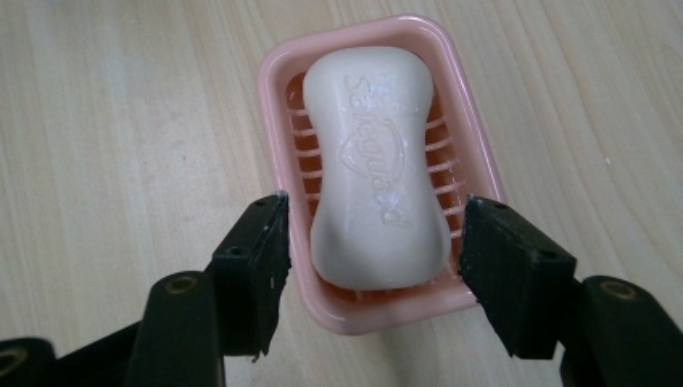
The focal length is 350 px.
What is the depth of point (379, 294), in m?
0.131
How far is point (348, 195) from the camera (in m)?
0.119
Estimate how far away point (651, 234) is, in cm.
16.2
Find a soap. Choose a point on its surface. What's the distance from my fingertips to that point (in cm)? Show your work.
Where the fingertips would meet: pixel (368, 213), depth ~ 11.2 cm
Soap: pixel (374, 160), depth ~ 11.9 cm
Ahead = object depth - fingertip depth = 11.9 - 11.2 = 0.7 cm
Right of the fingertips ~ 0.3 cm
Down from the fingertips ~ -1.8 cm
Distance = sqrt(ahead**2 + right**2 + down**2) = sqrt(0.7**2 + 0.3**2 + (-1.8)**2) = 2.0 cm
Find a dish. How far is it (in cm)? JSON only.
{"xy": [474, 136], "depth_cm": 14.0}
